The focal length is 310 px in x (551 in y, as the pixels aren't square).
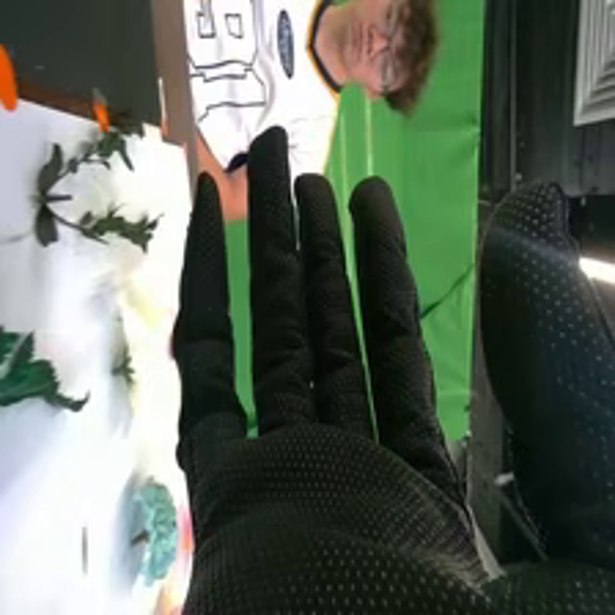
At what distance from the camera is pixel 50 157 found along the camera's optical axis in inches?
7.12

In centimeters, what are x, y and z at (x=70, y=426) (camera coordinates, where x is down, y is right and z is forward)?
(4.1, -14.3, 18.3)

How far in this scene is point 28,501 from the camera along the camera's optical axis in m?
0.154

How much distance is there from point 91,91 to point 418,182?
1.456m

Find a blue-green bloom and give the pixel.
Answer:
[155,528]

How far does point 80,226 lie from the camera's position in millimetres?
202

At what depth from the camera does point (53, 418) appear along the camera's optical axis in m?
0.171

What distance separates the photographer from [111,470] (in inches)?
8.60

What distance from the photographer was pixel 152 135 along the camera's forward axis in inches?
12.44

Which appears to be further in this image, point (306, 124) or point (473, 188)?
point (473, 188)

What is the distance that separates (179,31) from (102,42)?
0.694ft

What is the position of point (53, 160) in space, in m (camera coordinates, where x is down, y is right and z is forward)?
(-0.048, -0.152, 0.182)

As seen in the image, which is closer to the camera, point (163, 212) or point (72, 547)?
point (72, 547)

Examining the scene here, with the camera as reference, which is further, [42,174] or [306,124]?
[306,124]

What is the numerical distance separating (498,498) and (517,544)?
28.2 cm

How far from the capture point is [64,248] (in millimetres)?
187

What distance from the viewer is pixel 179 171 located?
0.392 meters

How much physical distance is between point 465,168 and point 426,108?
0.272 metres
